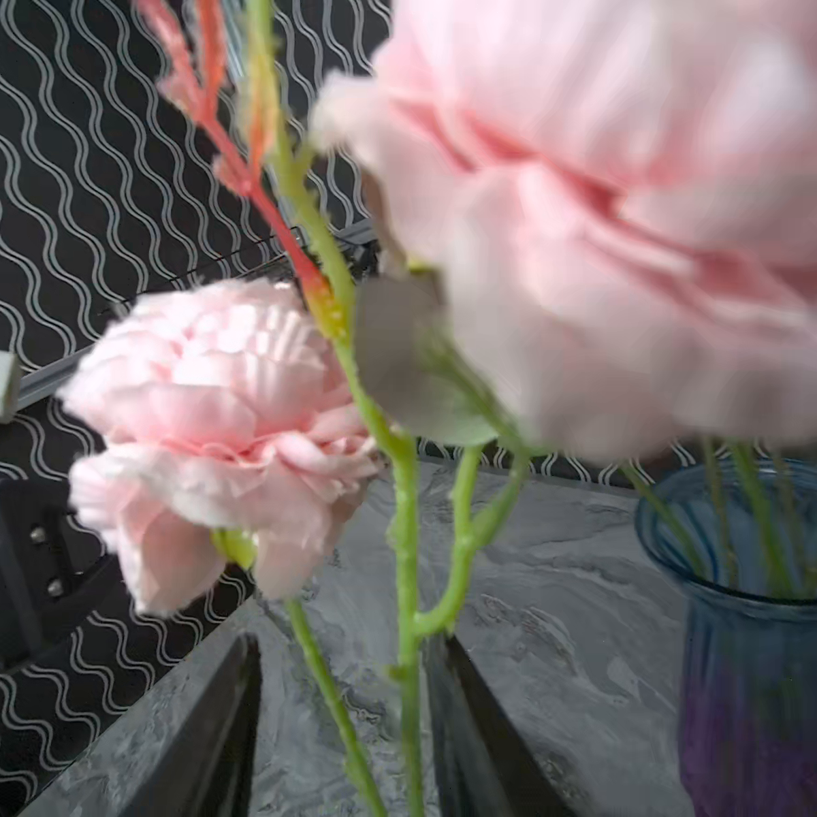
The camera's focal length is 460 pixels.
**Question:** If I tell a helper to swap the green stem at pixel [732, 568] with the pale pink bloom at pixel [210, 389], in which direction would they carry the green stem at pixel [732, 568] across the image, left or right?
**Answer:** left

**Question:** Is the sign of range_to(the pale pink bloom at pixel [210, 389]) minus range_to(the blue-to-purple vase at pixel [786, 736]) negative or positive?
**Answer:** negative

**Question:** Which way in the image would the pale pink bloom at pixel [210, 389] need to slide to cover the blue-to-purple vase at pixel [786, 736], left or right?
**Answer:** right

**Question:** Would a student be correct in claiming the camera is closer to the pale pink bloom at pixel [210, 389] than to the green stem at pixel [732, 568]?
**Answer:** yes

